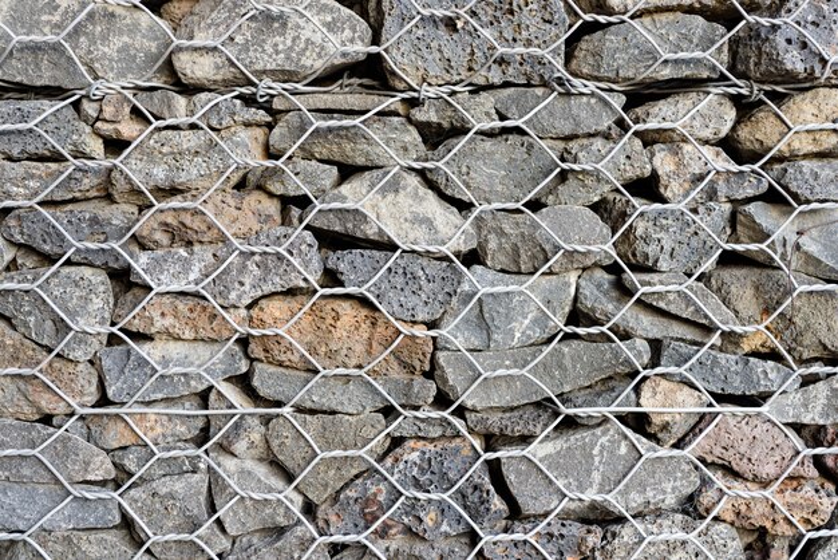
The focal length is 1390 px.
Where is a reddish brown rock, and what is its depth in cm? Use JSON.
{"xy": [336, 336], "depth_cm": 128.8}
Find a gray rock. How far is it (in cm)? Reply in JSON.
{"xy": [538, 367], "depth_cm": 130.2}
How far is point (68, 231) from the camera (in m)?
1.261
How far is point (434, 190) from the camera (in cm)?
130.2
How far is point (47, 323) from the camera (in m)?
1.265
